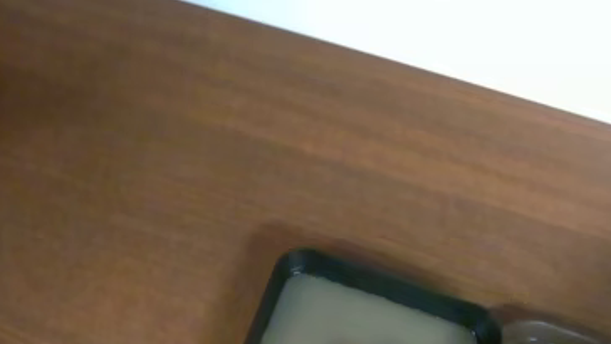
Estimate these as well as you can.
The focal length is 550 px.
excess range of the point at column 422, row 94 relative to the point at column 200, row 252 - 4.5 inches
the point at column 361, row 232 or the point at column 66, row 46 farther away - The point at column 66, row 46
distance from camera to the point at column 187, row 207 - 19.9 inches
further back: the point at column 438, row 143 or the point at column 477, row 304 - The point at column 438, row 143
